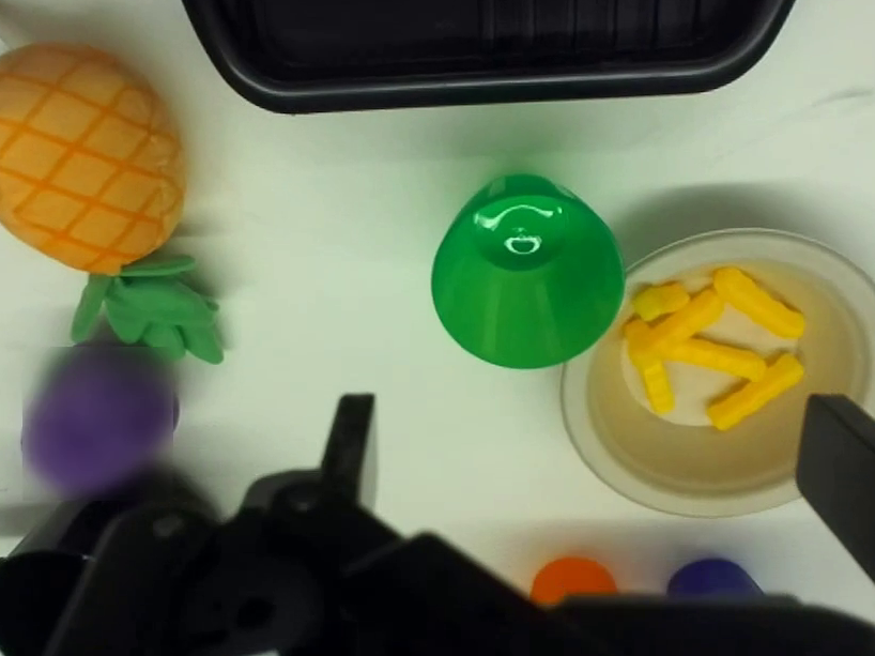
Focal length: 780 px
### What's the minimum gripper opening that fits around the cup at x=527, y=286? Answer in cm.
about 7.8 cm

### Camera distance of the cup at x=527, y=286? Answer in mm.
about 334 mm

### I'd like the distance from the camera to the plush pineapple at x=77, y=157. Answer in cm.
about 31.7 cm

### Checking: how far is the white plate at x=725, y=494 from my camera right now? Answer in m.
about 0.418 m

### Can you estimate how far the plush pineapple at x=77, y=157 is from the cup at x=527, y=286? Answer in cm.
about 19.2 cm

